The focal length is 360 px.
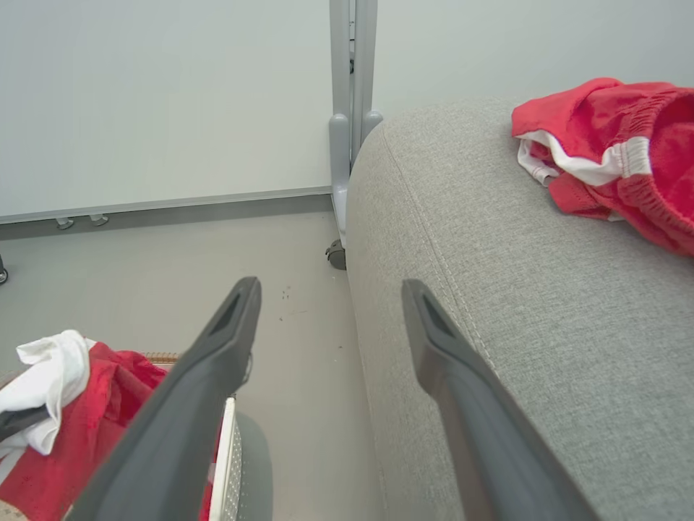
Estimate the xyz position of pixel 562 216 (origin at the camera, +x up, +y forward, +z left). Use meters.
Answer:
(0.030, 0.252, -0.146)

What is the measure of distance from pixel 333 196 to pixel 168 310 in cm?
40.2

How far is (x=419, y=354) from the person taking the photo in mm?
92

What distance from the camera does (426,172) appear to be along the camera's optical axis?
332 millimetres

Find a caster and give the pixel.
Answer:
[336,255]

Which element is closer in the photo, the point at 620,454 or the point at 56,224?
the point at 620,454

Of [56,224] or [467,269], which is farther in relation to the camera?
[56,224]

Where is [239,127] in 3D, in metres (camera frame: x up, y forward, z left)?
(0.261, 0.679, 0.211)

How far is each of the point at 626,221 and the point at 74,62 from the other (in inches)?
31.08

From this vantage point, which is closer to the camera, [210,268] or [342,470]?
[342,470]

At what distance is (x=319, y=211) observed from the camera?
851 millimetres

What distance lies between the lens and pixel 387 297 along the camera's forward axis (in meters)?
0.298

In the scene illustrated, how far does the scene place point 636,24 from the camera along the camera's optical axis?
65.3 centimetres

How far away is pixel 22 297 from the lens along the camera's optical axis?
2.153 feet

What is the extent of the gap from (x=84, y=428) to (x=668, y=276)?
36.9 centimetres

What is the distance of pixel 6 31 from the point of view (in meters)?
0.506

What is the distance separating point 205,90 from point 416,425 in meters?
0.650

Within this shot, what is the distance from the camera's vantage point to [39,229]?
0.814 metres
